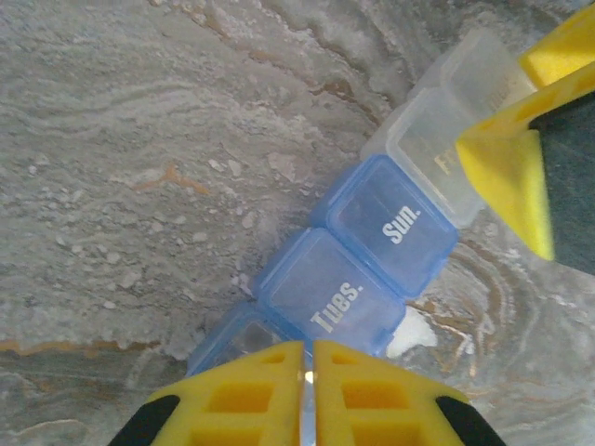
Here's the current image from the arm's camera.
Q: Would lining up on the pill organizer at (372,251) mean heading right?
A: yes
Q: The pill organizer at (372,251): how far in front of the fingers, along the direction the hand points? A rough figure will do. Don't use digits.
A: two centimetres
